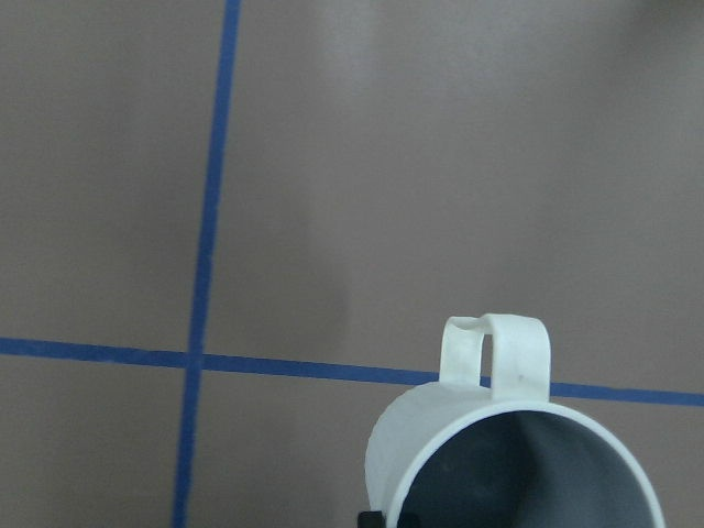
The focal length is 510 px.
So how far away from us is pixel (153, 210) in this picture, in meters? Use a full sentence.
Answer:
The z-distance from the camera to pixel (153, 210) is 0.328 meters.
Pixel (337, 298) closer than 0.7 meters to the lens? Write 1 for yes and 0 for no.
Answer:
1
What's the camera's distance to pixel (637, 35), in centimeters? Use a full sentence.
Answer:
Relative to the camera, pixel (637, 35) sits at a depth of 41.5 centimeters.
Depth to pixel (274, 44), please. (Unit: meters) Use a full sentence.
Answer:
Pixel (274, 44) lies at roughly 0.353 meters from the camera.
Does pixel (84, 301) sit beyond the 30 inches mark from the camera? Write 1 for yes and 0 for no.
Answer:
0
